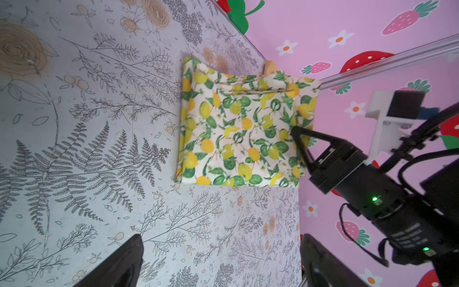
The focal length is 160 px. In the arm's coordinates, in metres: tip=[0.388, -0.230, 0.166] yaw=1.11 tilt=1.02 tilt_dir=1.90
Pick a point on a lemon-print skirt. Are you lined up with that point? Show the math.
Lemon-print skirt: pixel (241, 113)
Spot straight below the gripper: (130, 209)
Gap right in the image ≈ 0.151 m
Gap up in the image ≈ 0.143 m
Image right, in the arm's axes = (cos(yaw), sin(yaw)) = (cos(1.11), sin(1.11)) = (0.445, 0.896)
Image up, in the arm's axes = (-sin(yaw), cos(yaw)) = (-0.896, 0.445)
Move = gap right · image right + gap up · image up = 0.151 · (0.445, 0.896) + 0.143 · (-0.896, 0.445) = (-0.061, 0.199) m
New position = tip + move = (0.388, -0.230) + (-0.061, 0.199) = (0.327, -0.031) m
Distance to move = √((-0.061)² + 0.199²) = 0.208 m
Lined up (within 0.02 m)? 0.208 ≥ 0.02, so no
